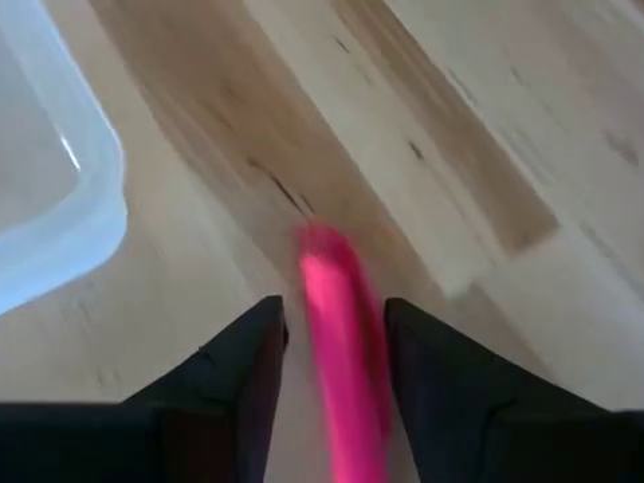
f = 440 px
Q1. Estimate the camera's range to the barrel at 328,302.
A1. It's 96 mm away.

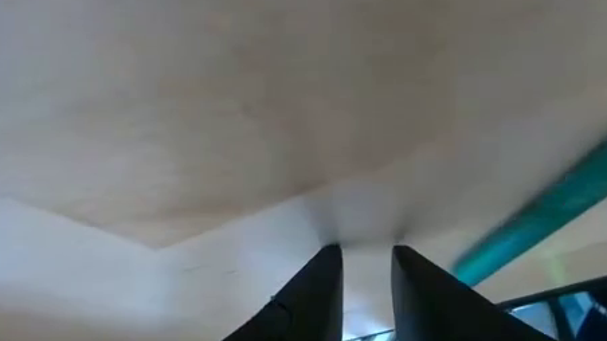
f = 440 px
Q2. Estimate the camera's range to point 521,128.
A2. It's 75 mm away.

